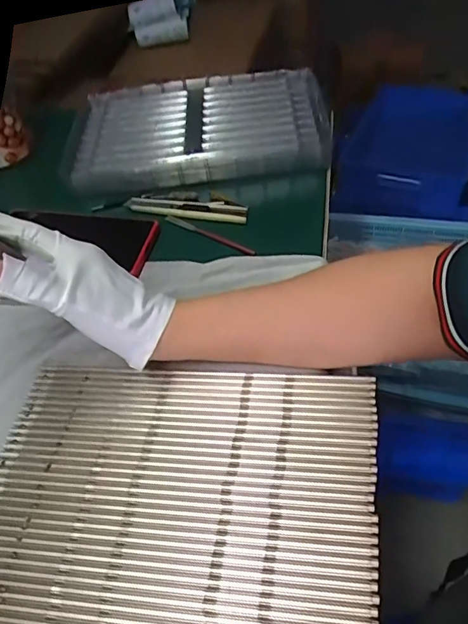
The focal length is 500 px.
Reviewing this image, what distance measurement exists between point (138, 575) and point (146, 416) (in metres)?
0.102

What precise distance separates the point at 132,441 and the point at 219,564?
0.100 metres

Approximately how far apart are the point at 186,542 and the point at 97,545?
0.055 m

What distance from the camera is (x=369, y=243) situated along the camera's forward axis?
890mm

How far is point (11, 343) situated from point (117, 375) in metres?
0.105

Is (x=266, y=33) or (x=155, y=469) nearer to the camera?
(x=155, y=469)

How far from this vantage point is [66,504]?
322 millimetres

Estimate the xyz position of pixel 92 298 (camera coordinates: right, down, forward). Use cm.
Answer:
(-9.0, -0.9, 31.9)

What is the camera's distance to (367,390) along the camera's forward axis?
0.347 meters

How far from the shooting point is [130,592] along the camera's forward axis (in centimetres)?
28.5

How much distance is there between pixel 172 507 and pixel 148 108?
451 mm

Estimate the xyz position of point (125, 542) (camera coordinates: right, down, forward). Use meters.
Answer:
(-0.066, 0.139, 0.303)

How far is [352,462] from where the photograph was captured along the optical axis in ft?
1.045

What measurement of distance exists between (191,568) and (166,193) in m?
0.351

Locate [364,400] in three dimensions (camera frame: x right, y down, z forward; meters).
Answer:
(0.089, 0.061, 0.344)

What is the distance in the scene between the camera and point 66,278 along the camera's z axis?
1.029 ft

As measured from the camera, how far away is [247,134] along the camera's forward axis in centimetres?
53.1

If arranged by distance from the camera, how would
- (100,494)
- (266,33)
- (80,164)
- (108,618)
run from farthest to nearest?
(266,33) → (80,164) → (100,494) → (108,618)

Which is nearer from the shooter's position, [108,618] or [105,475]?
[108,618]

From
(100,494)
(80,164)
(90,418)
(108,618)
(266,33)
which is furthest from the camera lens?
(266,33)

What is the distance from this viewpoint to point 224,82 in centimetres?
58.6

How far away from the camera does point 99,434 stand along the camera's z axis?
0.351 m

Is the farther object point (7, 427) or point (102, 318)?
point (7, 427)
